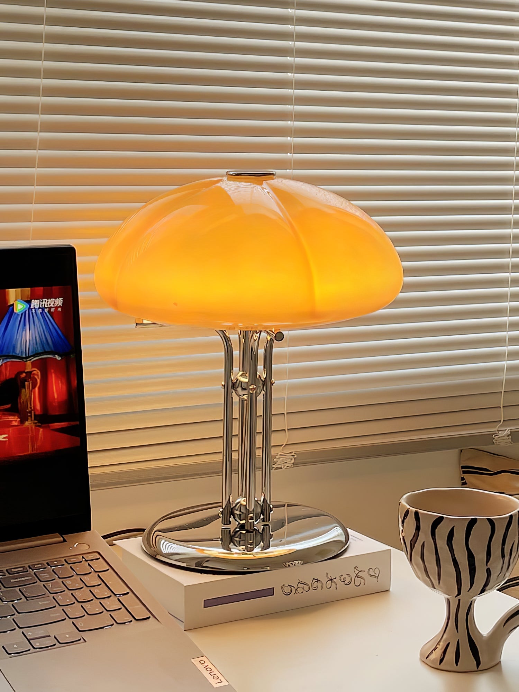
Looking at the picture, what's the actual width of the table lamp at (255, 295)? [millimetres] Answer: 289 millimetres
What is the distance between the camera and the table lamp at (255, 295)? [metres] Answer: 1.200 metres
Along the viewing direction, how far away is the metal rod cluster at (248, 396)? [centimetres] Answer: 135.2 centimetres
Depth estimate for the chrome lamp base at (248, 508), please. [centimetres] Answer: 136.8 centimetres
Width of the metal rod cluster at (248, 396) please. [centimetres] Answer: 5.4 centimetres
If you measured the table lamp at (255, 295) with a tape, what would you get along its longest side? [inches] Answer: 16.3 inches
